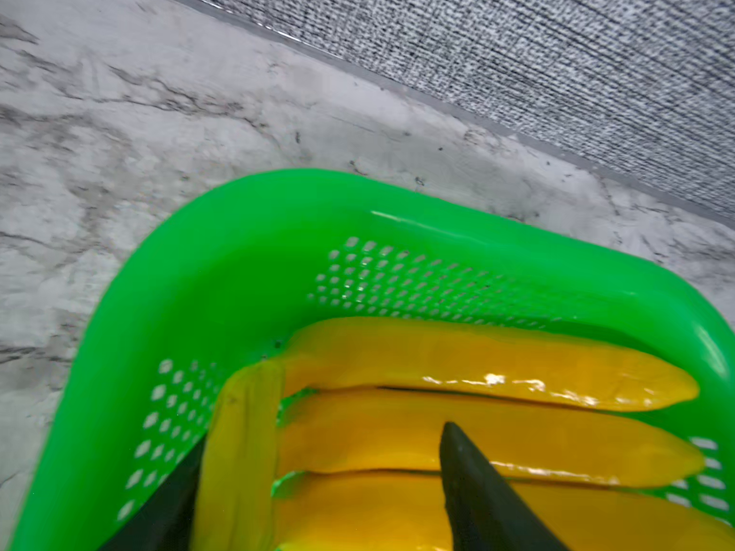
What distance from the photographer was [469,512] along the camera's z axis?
82 mm

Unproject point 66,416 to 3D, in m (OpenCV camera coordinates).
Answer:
(-0.075, 0.033, 0.074)

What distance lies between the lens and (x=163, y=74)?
20.2cm

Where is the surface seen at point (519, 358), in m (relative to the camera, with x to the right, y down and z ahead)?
(0.069, 0.035, 0.157)

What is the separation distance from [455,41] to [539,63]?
6.9 cm

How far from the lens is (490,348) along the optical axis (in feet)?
0.516

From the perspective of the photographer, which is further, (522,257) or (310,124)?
(310,124)

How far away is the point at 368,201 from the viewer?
107 mm

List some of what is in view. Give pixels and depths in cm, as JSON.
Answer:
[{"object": "green perforated tray", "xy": [236, 258], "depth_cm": 10.2}]

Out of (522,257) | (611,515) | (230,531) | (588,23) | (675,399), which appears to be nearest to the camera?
(230,531)

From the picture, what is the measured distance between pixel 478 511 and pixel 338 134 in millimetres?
230

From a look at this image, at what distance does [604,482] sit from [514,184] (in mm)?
214

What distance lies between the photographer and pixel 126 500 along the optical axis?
8.8cm

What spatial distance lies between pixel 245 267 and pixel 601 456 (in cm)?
17.6

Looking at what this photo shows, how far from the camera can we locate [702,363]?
16.6 cm

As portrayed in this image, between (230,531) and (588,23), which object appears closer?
(230,531)

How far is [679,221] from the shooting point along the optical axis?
35.6 centimetres

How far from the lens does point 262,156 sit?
21.5 centimetres
